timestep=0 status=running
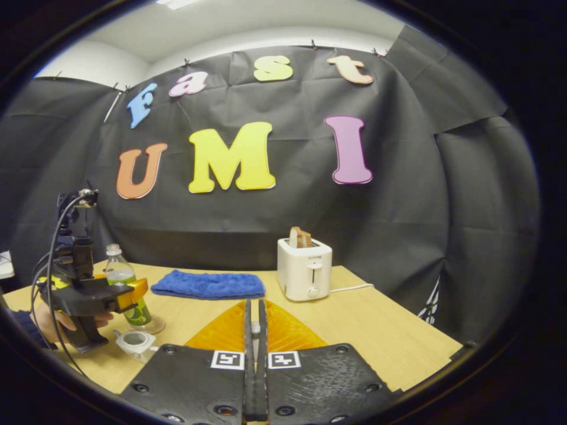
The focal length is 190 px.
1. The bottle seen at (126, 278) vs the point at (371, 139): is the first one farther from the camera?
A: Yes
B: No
B
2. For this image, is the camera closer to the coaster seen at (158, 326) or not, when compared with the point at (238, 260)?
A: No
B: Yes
B
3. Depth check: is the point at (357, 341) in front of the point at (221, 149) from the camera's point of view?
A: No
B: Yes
B
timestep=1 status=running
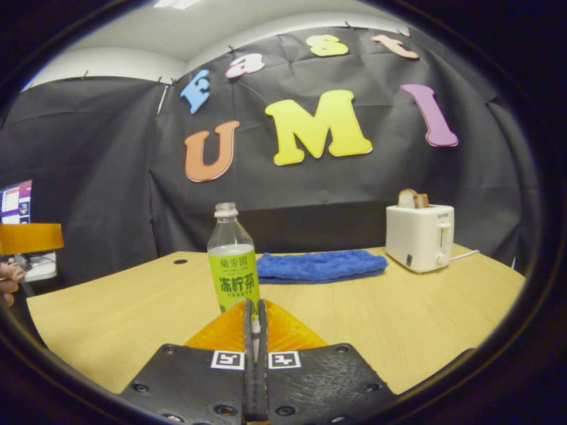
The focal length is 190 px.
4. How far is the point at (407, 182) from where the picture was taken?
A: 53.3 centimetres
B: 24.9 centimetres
A
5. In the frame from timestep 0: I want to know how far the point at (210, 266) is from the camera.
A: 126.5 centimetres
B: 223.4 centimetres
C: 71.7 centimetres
C
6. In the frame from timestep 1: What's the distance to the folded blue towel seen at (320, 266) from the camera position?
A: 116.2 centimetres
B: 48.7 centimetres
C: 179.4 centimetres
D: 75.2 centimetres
B
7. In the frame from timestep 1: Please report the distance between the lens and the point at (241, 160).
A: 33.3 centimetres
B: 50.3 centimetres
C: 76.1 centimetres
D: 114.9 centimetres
C
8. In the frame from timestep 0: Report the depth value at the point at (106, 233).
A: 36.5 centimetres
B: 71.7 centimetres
B
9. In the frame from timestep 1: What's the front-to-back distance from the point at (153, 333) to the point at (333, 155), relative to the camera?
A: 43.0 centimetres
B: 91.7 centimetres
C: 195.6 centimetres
A
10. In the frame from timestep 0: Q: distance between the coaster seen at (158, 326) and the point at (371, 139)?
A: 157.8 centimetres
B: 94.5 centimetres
B
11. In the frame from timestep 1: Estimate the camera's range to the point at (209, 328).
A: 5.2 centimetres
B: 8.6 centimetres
B
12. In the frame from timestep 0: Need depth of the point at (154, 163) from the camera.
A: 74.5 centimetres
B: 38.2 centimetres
A
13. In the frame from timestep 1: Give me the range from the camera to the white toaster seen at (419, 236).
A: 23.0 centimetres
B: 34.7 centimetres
B
